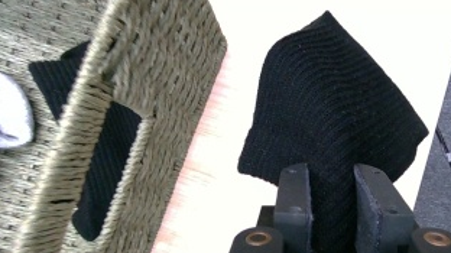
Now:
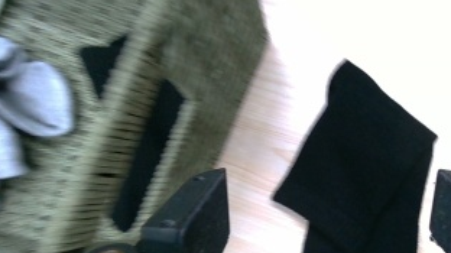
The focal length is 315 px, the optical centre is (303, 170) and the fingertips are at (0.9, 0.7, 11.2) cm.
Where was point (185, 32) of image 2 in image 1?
[135, 58]
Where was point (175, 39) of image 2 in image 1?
[121, 67]
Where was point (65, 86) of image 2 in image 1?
[22, 95]
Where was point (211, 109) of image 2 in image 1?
[168, 122]
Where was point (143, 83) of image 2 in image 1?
[90, 113]
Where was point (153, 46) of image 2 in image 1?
[99, 79]
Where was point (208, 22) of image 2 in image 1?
[160, 44]
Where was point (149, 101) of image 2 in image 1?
[97, 129]
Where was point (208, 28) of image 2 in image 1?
[161, 49]
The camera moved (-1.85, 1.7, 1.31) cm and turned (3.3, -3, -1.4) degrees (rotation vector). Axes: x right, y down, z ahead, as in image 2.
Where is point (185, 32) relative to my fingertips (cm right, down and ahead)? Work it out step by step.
Same point in image 1: (135, 58)
Lens distortion: small
With the camera's turn undone = (135, 58) rotated by (-3.3, 3, 1.4) degrees = (161, 77)
Disparity in y = 77 - 32 = 45 px
Pixels from centre = 77 - 170 = -93 px
Depth = (focal length * move down - pixels from centre * move ahead) / disparity = (315 * 1.7 - (-93) * 1.31) / 45 = (535.5 - (-121.83)) / 45 = 657.33 / 45 = 14.6 cm
Right of the camera = (x - centre x) * depth / focal length = (185 - 303) * 14.6 / 315 = -5.5 cm
Down from the camera = (y - centre y) * depth / focal length = (32 - 170) * 14.6 / 315 = -6.4 cm
Offset = (right, down, depth) - fingertips = (-5.5, -6.4, 14.6) - (0.9, 0.7, 11.2) = (-6.4, -7.1, 3.4) cm
Between the fingers? no
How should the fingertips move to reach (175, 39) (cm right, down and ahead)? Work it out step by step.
Same point in image 1: (121, 67)
Lens distortion: small
With the camera's turn undone = (121, 67) rotated by (-3.3, 3, 1.4) degrees = (147, 85)
Disparity in y = 85 - 39 = 46 px
Pixels from centre = 85 - 170 = -85 px
Depth = (focal length * move down - pixels from centre * move ahead) / disparity = (315 * 1.7 - (-85) * 1.31) / 46 = (535.5 - (-111.35)) / 46 = 646.85 / 46 = 14.1 cm
Right of the camera = (x - centre x) * depth / focal length = (175 - 303) * 14.1 / 315 = -5.7 cm
Down from the camera = (y - centre y) * depth / focal length = (39 - 170) * 14.1 / 315 = -5.9 cm
Offset = (right, down, depth) - fingertips = (-5.7, -5.9, 14.1) - (0.9, 0.7, 11.2) = (-6.6, -6.6, 2.9) cm
Between the fingers? no
